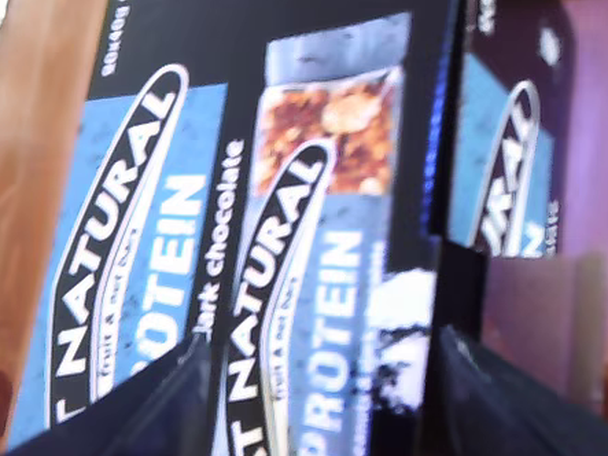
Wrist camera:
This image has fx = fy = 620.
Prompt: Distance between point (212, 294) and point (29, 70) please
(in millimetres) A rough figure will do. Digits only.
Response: 330

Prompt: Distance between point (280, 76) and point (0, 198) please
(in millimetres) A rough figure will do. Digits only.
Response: 315

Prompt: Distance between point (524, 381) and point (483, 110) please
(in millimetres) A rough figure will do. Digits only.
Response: 69

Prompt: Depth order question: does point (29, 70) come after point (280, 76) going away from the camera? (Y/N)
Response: Y.

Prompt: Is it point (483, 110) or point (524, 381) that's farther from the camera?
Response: point (483, 110)

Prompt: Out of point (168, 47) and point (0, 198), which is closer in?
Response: point (168, 47)

